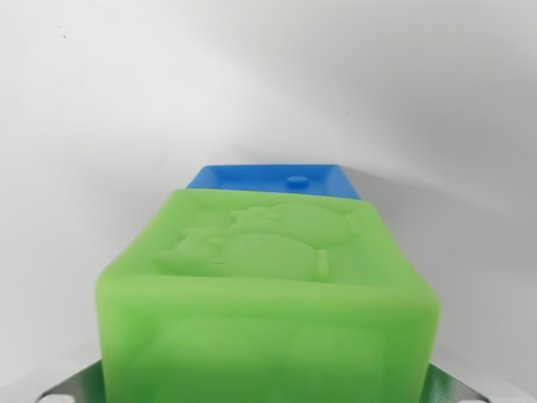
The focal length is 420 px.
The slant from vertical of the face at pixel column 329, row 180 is 6 degrees.
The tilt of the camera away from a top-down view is 15 degrees.
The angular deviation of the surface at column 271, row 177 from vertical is 20 degrees.
